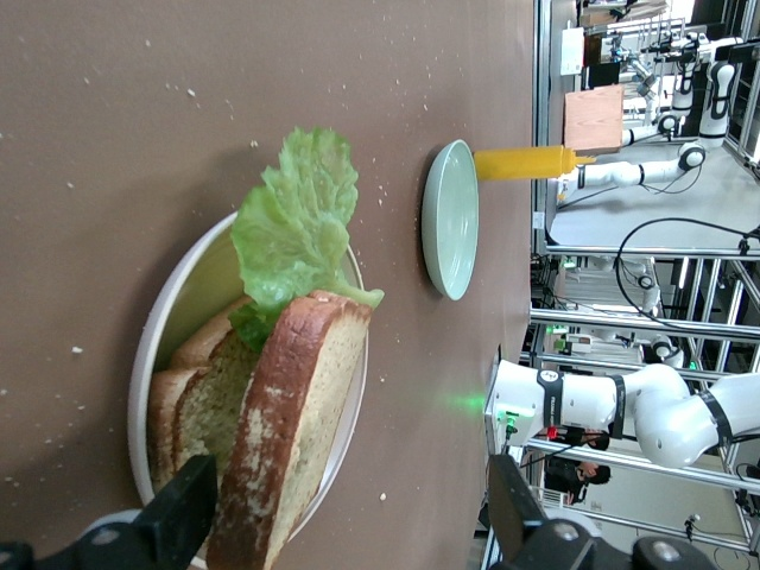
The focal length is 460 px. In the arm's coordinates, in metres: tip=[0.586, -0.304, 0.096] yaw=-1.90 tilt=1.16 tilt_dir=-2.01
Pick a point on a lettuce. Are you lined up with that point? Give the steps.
Lettuce: at (296, 219)
Spot straight below the gripper: (304, 452)
Gap right in the image ≈ 0.042 m
Gap up in the image ≈ 0.085 m
Image right, in the arm's axes = (cos(yaw), sin(yaw)) = (cos(-1.90), sin(-1.90)) = (-0.323, -0.946)
Image up, in the arm's axes = (-sin(yaw), cos(yaw)) = (0.946, -0.323)
Move = gap right × image right + gap up × image up = 0.042 × (-0.323, -0.946) + 0.085 × (0.946, -0.323) = (0.067, -0.067) m
Target = tip + move = (0.586, -0.304) + (0.067, -0.067) = (0.653, -0.371) m
Length of the move = √(0.067² + (-0.067)²) = 0.095 m
Lined up (within 0.02 m)? 0.095 ≥ 0.02, so no
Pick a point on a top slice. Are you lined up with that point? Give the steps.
Top slice: at (291, 416)
Spot straight below the gripper: (304, 452)
Gap right in the image ≈ -0.014 m
Gap up in the image ≈ 0.022 m
Image right, in the arm's axes = (cos(yaw), sin(yaw)) = (cos(-1.90), sin(-1.90)) = (-0.323, -0.946)
Image up, in the arm's axes = (-sin(yaw), cos(yaw)) = (0.946, -0.323)
Move = gap right × image right + gap up × image up = -0.014 × (-0.323, -0.946) + 0.022 × (0.946, -0.323) = (0.025, 0.006) m
Target = tip + move = (0.586, -0.304) + (0.025, 0.006) = (0.611, -0.298) m
Length of the move = √(0.025² + 0.006²) = 0.026 m
Lined up (within 0.02 m)? 0.026 ≥ 0.02, so no
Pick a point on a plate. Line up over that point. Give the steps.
Plate: at (200, 287)
Spot straight below the gripper: (304, 452)
Gap right in the image ≈ 0.028 m (measured in the arm's xy plane; from this camera angle, the point appears left of the landing spot)
Gap up in the image ≈ 0.054 m
Image right, in the arm's axes = (cos(yaw), sin(yaw)) = (cos(-1.90), sin(-1.90)) = (-0.323, -0.946)
Image up, in the arm's axes = (-sin(yaw), cos(yaw)) = (0.946, -0.323)
Move = gap right × image right + gap up × image up = 0.028 × (-0.323, -0.946) + 0.054 × (0.946, -0.323) = (0.042, -0.044) m
Target = tip + move = (0.586, -0.304) + (0.042, -0.044) = (0.628, -0.348) m
Length of the move = √(0.042² + (-0.044)²) = 0.061 m
Already lined up (within 0.02 m)? 0.061 ≥ 0.02, so no
